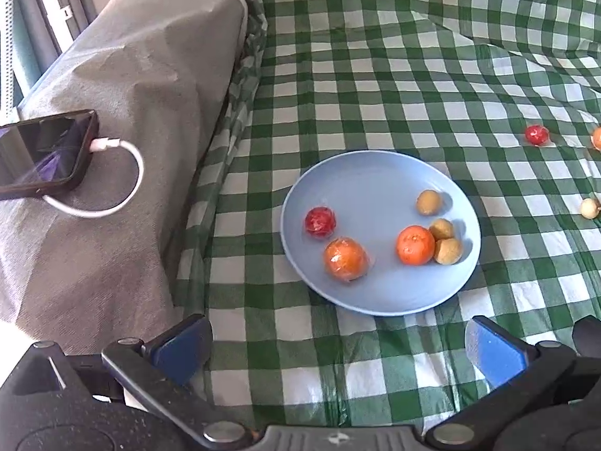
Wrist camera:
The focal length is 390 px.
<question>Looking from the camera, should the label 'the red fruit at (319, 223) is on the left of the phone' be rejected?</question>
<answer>Yes.</answer>
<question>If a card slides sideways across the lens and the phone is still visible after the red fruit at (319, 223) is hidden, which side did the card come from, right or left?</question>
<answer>Right.</answer>
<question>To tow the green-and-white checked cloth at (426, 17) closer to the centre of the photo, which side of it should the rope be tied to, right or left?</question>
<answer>Left.</answer>
